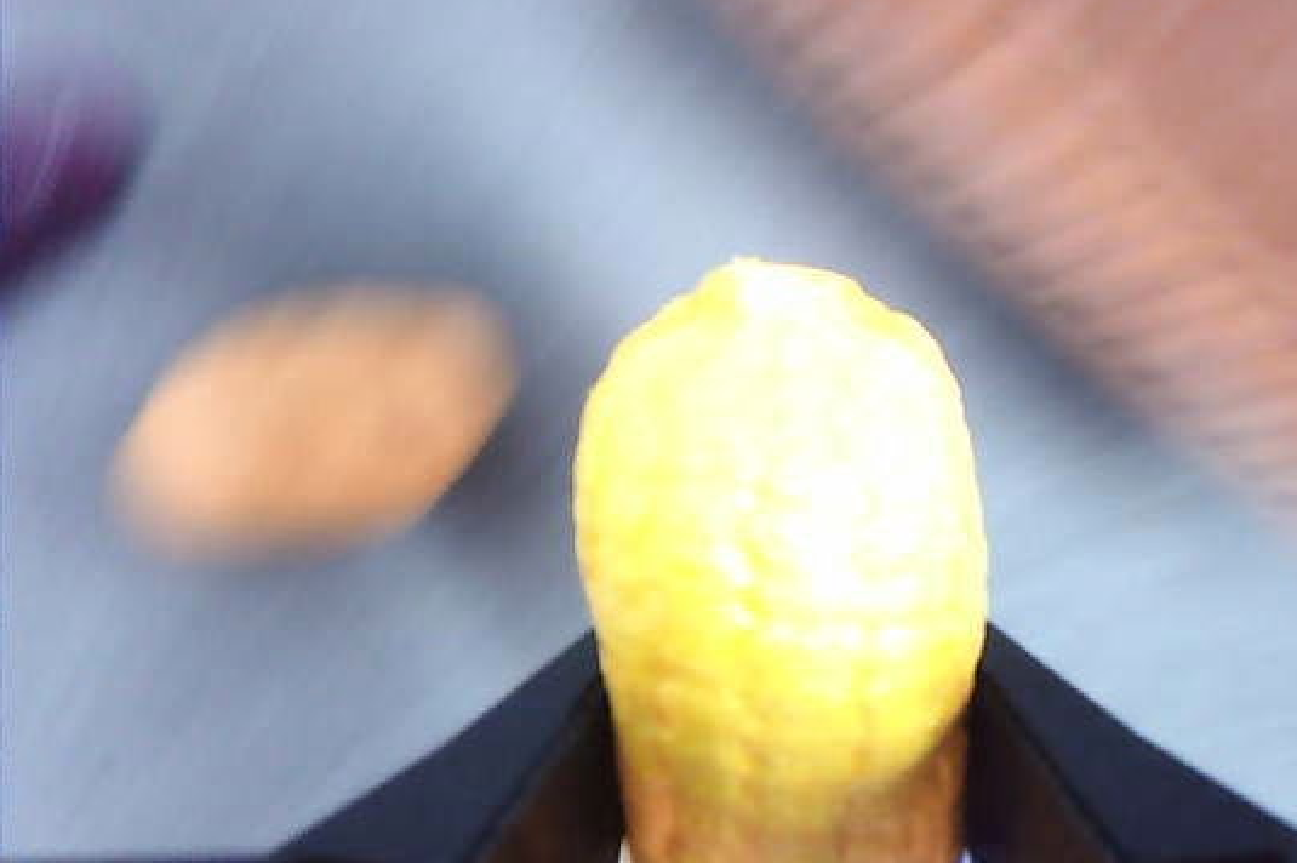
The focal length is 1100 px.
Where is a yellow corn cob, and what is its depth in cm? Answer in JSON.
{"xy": [779, 563], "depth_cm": 10.5}
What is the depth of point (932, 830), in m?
0.125
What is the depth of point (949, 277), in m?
0.381
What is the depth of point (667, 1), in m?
0.393
